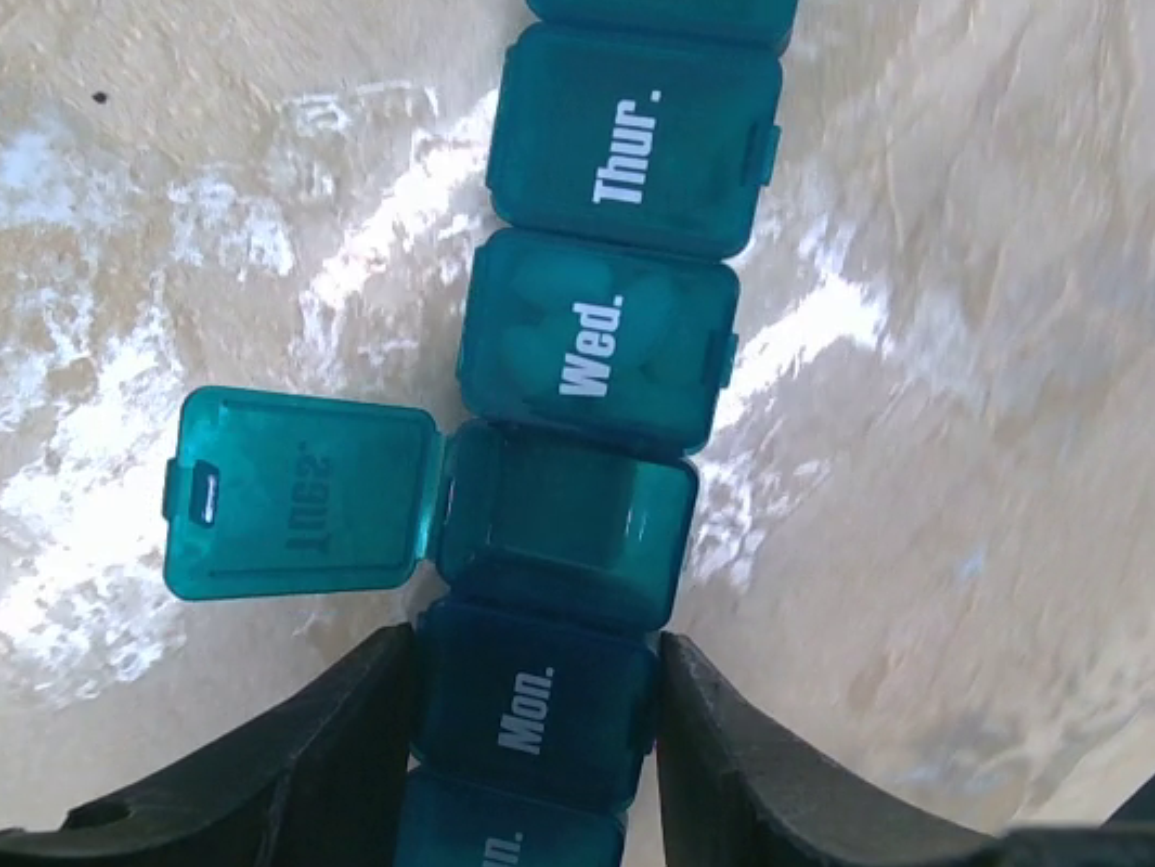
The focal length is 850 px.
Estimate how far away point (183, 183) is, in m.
0.136
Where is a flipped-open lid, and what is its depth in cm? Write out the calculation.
Position in the image: (302, 497)
Opposite edges: (166, 488), (433, 519)
Span in the image = sqrt((433 - 166)^2 + (519 - 488)^2) = 269 px
Physical span: about 4.1 cm
Depth = focal length * physical span / span in the image = 850 * 4.1 / 269 = 13.0 cm
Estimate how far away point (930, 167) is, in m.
0.153
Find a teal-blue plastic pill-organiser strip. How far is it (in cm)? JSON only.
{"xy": [599, 354], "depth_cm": 12.7}
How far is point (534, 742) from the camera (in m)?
0.134
